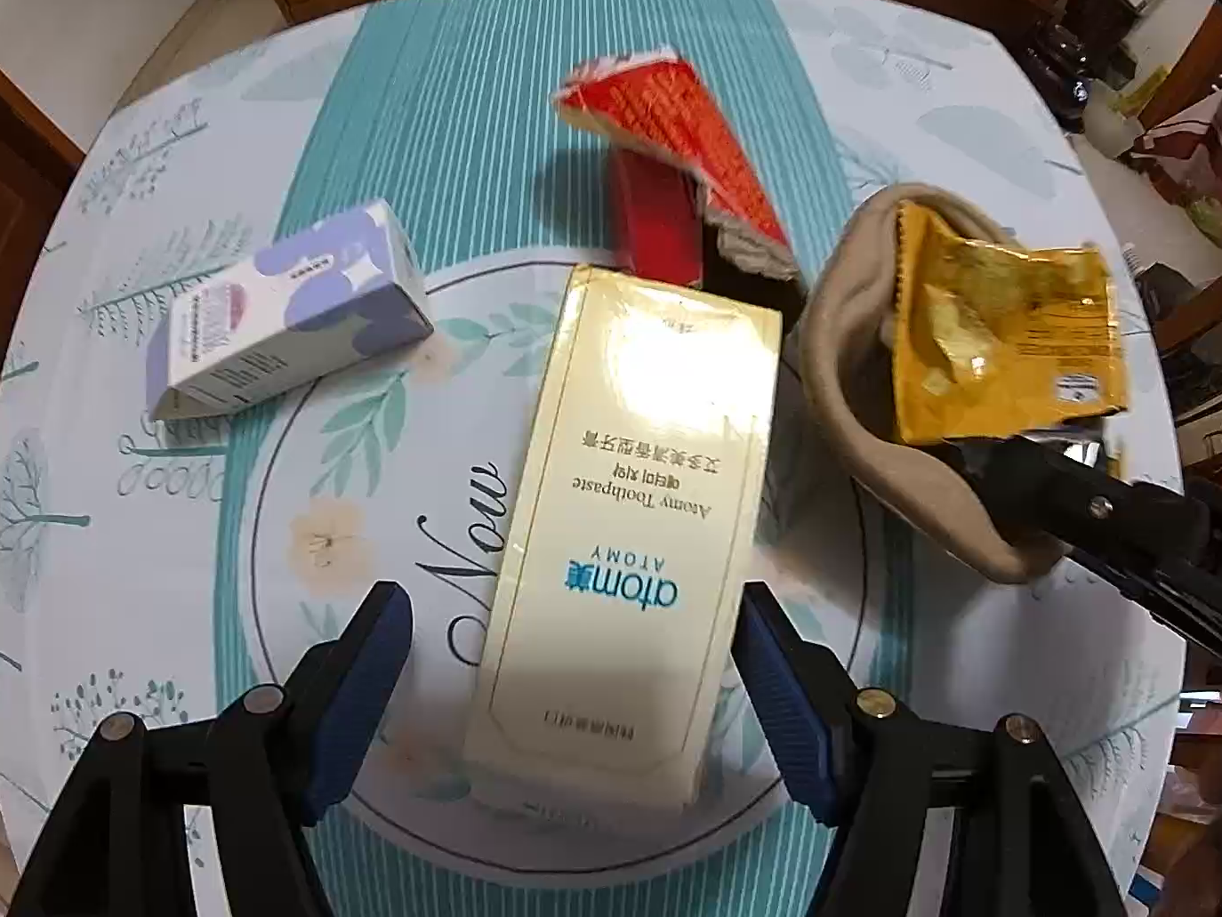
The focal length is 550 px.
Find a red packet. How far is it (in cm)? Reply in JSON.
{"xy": [673, 151], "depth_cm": 12.3}
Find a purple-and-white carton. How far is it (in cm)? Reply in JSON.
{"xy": [291, 313], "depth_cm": 13.6}
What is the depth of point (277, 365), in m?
0.150
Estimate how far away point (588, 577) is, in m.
0.105
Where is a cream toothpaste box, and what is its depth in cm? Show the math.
Pixel: (638, 508)
Opposite edges: (510, 519), (748, 572)
Size in pixels = √((748 − 510)² + (572 − 519)²) = 244 px
True size ≈ 4.9 cm
Depth = focal length × true size ÷ size in pixels = 550 × 4.9 ÷ 244 = 11.0 cm
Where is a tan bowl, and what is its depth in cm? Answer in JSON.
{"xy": [904, 462], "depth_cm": 10.3}
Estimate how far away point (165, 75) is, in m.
1.359
